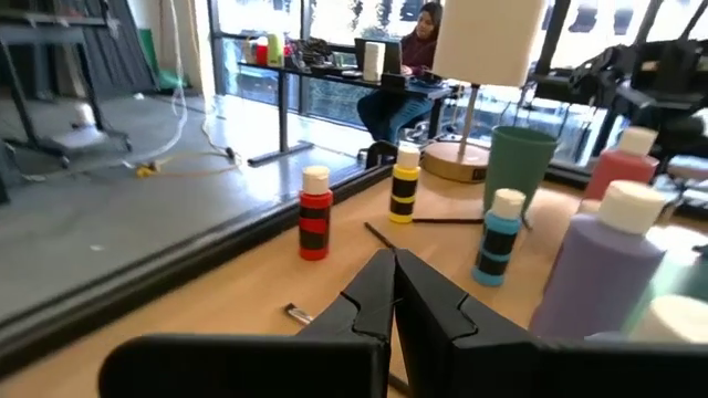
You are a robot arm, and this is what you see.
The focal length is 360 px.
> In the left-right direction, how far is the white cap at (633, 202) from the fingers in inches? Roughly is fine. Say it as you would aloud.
right: five inches
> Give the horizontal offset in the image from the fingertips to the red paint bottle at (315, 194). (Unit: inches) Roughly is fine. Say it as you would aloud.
left: two inches
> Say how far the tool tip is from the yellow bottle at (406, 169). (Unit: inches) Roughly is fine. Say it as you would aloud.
fourteen inches
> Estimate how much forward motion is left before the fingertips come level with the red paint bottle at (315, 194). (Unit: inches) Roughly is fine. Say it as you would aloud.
ten inches
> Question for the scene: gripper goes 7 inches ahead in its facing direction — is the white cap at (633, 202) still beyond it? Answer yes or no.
no
